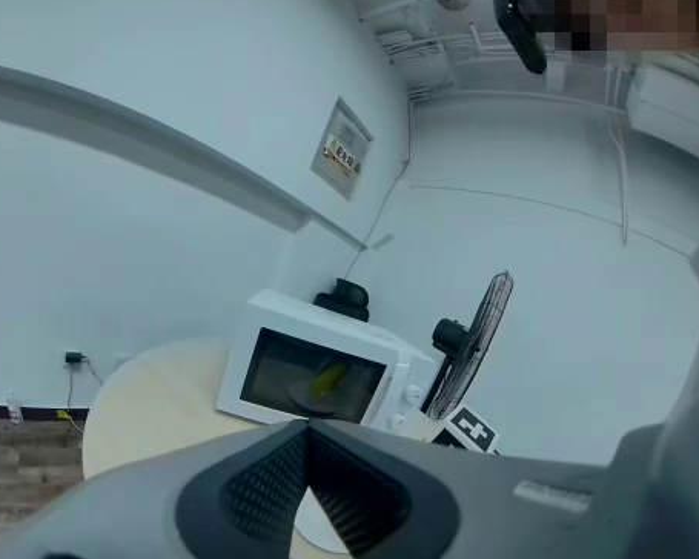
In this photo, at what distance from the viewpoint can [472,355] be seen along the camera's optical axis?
106.5 centimetres

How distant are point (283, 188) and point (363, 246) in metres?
0.912

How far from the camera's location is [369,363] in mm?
452

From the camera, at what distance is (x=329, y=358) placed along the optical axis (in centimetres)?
43.1

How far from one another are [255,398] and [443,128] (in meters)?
2.407

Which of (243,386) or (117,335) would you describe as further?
(117,335)

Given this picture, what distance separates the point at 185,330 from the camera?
1018 mm

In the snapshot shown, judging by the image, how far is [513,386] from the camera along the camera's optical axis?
1.085m

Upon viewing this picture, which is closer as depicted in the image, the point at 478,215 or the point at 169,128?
the point at 169,128

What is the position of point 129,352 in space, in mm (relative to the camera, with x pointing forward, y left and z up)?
(786, 1067, -337)

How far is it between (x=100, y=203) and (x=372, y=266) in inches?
70.21

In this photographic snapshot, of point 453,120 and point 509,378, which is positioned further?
point 453,120

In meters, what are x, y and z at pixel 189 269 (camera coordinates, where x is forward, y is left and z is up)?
(0.989, 0.789, 0.070)

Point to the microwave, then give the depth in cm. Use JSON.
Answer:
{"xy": [320, 373], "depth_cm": 43.1}

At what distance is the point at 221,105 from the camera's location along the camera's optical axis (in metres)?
0.804

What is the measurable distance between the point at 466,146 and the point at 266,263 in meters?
1.815

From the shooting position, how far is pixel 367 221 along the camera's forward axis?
6.174 ft

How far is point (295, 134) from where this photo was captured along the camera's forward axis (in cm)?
114.8
